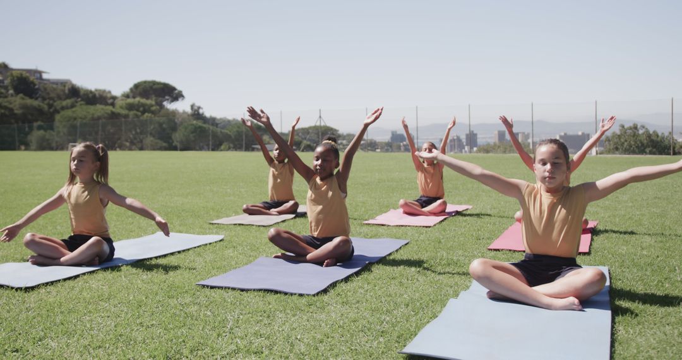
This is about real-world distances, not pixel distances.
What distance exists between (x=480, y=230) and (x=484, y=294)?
3.40 metres

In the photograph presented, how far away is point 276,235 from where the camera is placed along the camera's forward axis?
19.7 feet

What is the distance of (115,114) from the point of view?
54094mm

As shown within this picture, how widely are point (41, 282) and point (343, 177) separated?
3.24m

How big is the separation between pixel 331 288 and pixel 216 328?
51.3 inches

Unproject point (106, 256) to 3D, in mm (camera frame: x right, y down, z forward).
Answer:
(-2654, 868, 6094)

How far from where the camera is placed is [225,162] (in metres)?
27.7

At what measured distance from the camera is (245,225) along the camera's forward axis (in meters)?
8.88

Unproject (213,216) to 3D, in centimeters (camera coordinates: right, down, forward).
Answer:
(-236, 68, 993)

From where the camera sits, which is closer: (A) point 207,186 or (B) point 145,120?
(A) point 207,186

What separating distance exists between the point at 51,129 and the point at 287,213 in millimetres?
41536

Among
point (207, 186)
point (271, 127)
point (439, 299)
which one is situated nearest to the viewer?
point (439, 299)

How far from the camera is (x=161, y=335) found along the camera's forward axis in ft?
12.7

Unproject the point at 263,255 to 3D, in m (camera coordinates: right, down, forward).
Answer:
(-0.95, 0.93, 6.62)

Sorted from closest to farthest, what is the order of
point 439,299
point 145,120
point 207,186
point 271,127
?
point 439,299 → point 271,127 → point 207,186 → point 145,120

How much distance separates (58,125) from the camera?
143ft

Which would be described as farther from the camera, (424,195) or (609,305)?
(424,195)

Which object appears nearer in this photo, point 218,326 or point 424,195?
point 218,326

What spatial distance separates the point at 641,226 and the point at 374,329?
5.97m

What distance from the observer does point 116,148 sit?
44094 mm

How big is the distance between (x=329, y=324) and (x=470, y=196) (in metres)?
8.97

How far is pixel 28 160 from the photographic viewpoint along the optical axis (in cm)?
2972

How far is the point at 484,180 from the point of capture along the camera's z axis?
14.6 feet
